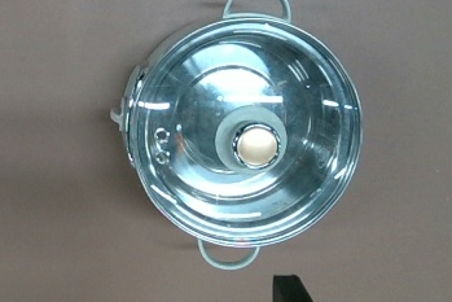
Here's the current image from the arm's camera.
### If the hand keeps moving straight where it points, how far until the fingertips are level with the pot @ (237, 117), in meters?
0.327

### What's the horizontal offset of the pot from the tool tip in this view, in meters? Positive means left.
-0.091

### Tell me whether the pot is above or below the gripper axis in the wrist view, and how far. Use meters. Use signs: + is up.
+0.008

